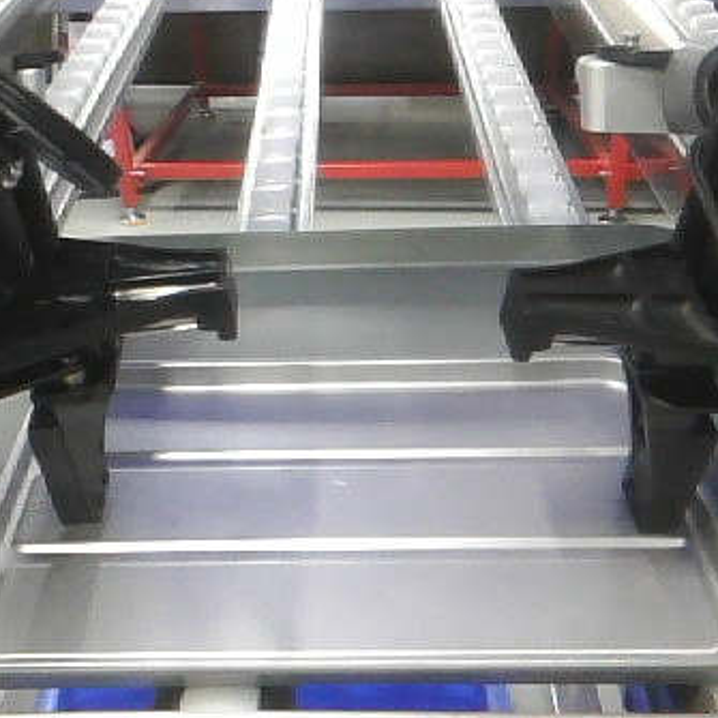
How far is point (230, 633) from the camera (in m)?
0.311
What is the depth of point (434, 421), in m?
0.394
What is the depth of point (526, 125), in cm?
65.7
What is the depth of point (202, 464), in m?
0.376
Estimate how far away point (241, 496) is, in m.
0.361
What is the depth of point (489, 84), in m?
0.724
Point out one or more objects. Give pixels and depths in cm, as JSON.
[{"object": "silver metal tray", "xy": [247, 511], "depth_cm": 35.6}, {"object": "flat steel divider bar", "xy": [631, 16], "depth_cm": 74.5}, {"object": "red steel support frame", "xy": [594, 136], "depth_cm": 33.3}]
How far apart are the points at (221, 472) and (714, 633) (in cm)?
16.8
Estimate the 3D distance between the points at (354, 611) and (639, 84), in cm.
18.5
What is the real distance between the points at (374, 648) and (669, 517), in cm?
10.7
